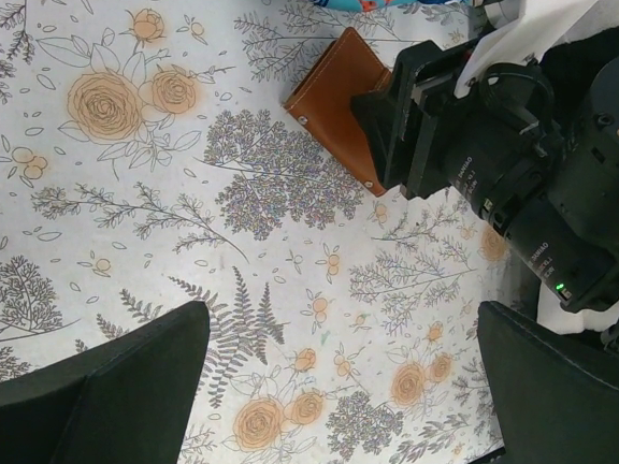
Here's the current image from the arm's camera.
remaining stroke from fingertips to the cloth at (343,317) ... 0.117 m
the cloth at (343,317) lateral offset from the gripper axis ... 0.005 m to the left
